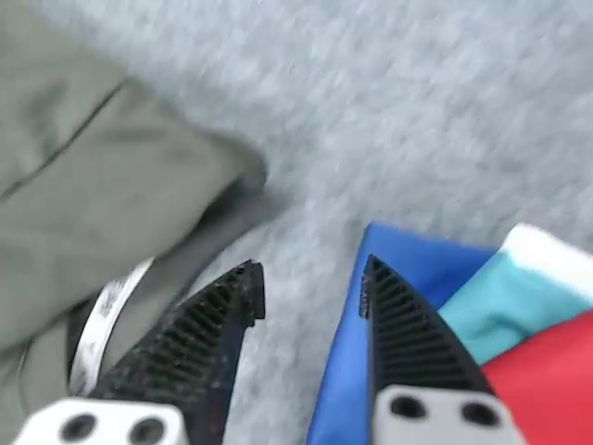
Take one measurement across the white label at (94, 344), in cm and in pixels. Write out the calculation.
Actual size ≈ 5.1 cm
Opposite edges: (73, 390), (127, 275)
Size in pixels = √((127 - 73)² + (390 - 275)²) = 127 px
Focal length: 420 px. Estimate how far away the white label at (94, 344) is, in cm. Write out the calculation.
Distance = focal length · actual size / size in pixels = 420 · 5.1 / 127 = 16.9 cm
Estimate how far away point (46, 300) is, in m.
0.17
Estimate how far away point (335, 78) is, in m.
0.17
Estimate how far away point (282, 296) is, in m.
0.18
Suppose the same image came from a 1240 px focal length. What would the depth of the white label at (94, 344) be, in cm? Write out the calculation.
Distance = focal length · actual size / size in pixels = 1240 · 5.1 / 127 = 49.8 cm
